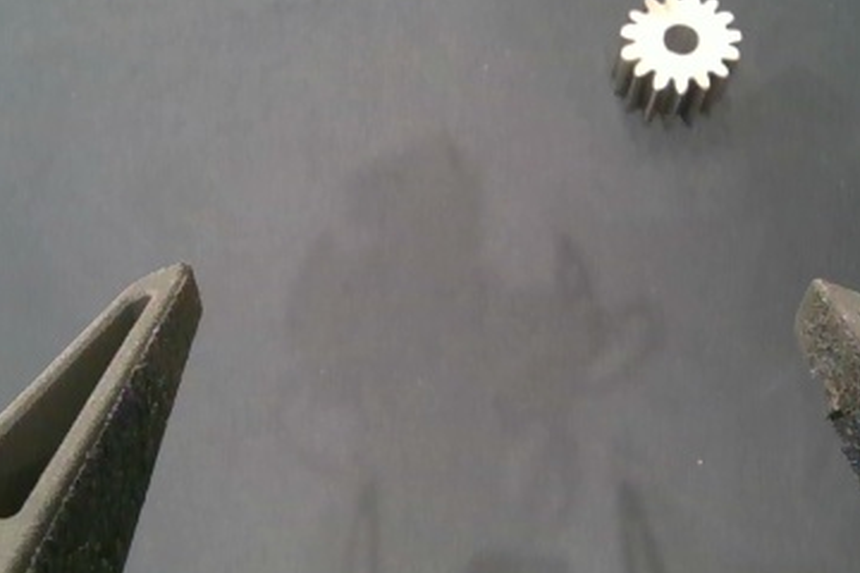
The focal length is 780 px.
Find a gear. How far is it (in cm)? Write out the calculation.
Position in the image: (677, 60)
Opposite edges: (645, 113), (702, 0)
Size in pixels = sqrt((702 - 645)**2 + (113 - 0)**2) = 127 px
Physical size ~ 5.3 cm
Distance from the camera = focal length * physical size / size in pixels = 780 * 5.3 / 127 = 32.6 cm
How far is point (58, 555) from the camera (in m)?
0.077
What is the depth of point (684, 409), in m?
0.326
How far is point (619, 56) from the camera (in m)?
0.346
